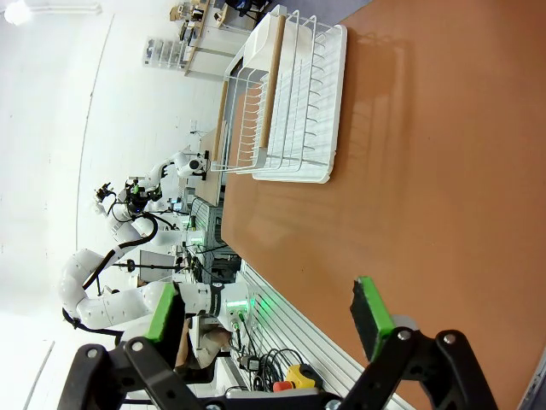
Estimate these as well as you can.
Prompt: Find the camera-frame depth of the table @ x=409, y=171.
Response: Depth: 0.371 metres.

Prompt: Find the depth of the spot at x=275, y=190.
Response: Depth: 0.774 metres.

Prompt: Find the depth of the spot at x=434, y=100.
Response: Depth: 0.334 metres.

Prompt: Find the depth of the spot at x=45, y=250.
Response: Depth: 4.434 metres.

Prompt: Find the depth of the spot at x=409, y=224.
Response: Depth: 0.364 metres.

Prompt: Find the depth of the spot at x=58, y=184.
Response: Depth: 4.455 metres.

